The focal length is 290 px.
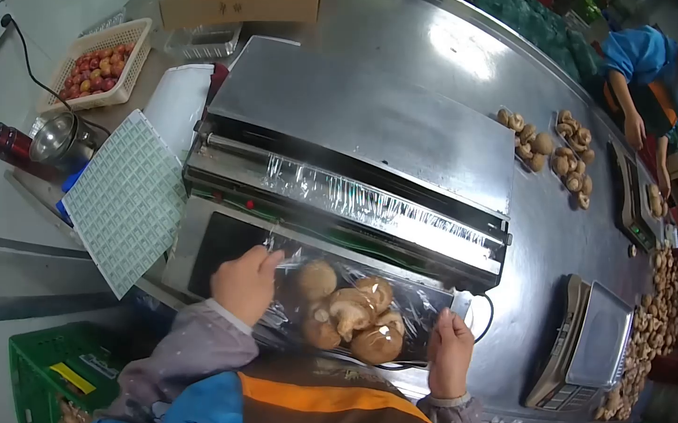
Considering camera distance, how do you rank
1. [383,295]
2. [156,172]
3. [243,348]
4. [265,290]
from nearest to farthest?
[243,348], [265,290], [383,295], [156,172]

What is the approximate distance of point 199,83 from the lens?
50.0cm

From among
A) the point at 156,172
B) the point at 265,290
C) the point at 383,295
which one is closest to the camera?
the point at 265,290

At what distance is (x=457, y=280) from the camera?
0.41 metres

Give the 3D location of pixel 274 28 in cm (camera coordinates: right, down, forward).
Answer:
(-15.3, -47.8, 62.4)

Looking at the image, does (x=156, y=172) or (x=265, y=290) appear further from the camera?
(x=156, y=172)

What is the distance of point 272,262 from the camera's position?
0.35 meters

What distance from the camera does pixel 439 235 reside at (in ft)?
1.29

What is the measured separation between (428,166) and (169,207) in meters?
0.45

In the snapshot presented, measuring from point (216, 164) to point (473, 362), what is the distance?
2.019 ft

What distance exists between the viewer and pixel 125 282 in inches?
16.53

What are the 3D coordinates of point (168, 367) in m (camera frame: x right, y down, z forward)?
(-0.171, 0.159, 0.225)

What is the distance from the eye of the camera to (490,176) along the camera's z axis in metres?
0.42

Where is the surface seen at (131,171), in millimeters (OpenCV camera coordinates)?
(-398, -86, 451)

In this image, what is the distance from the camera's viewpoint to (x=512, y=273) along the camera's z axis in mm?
560

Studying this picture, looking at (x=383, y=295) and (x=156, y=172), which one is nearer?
(x=383, y=295)

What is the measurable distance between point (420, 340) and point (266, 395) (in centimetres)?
25.0

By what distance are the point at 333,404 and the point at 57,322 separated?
80.7 cm

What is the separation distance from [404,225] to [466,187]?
0.12m

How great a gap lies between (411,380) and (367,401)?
317 millimetres

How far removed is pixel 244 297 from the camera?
310mm

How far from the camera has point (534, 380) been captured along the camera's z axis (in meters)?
0.48
